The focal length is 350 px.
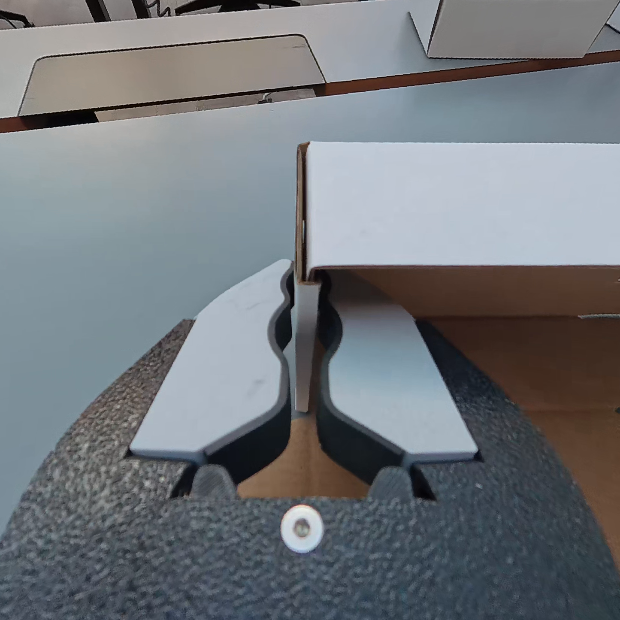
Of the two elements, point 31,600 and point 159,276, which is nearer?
point 31,600

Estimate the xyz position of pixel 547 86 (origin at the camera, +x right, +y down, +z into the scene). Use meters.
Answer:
(0.212, -0.202, 0.302)

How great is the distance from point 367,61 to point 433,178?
30.5 cm

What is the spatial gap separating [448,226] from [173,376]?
0.236 ft

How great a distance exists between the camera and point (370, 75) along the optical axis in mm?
305

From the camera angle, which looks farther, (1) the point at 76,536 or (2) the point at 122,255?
(2) the point at 122,255

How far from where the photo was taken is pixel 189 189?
23.1cm

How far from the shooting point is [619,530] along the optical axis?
0.482ft

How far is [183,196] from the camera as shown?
22.8 cm

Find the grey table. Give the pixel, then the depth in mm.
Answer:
[71,237], 209 mm

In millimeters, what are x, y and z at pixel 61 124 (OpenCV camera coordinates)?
(-206, -155, 273)

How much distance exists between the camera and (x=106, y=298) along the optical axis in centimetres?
19.0

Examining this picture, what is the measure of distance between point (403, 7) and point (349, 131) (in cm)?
23.8

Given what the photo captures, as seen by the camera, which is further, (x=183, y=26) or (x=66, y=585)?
(x=183, y=26)

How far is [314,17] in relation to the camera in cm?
35.6

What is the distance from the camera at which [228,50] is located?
320 millimetres

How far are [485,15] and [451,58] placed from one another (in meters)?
0.04

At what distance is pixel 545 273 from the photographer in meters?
0.15
